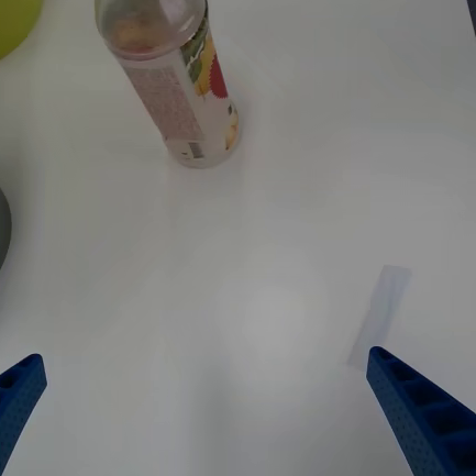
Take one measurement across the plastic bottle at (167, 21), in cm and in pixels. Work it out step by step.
True size: about 6.3 cm
Endpoints: (103, 39), (207, 11)
Apparent size = sqrt((207 - 103)^2 + (39 - 11)^2) = 108 px
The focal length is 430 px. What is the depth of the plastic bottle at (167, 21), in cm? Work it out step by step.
Depth = focal length * true size / apparent size = 430 * 6.3 / 108 = 25.1 cm
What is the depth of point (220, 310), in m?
0.345
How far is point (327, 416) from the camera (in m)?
0.307
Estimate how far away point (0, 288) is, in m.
0.393
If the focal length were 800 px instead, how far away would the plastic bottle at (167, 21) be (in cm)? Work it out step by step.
Depth = focal length * true size / apparent size = 800 * 6.3 / 108 = 46.7 cm
